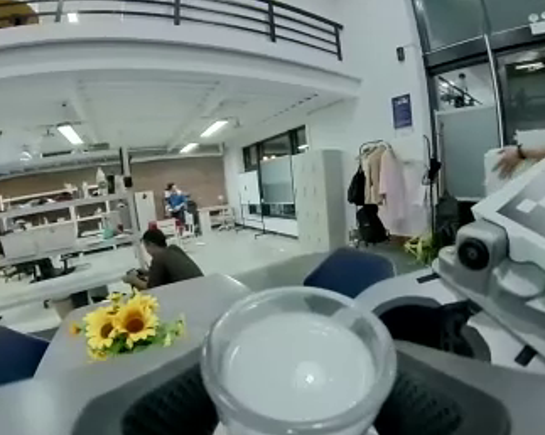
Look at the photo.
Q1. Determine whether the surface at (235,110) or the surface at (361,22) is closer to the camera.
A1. The surface at (361,22).

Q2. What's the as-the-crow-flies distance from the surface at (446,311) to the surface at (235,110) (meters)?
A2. Approx. 5.06 m.

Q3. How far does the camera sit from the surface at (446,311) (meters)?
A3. Approx. 0.11 m.

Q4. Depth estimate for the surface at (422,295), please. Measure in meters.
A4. Approx. 0.13 m.

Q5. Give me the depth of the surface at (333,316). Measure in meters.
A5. Approx. 0.08 m.

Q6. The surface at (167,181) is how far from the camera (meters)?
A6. Approx. 5.80 m.

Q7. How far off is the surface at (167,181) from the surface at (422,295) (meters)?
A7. Approx. 6.29 m.

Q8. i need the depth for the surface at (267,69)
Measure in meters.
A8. Approx. 2.90 m.

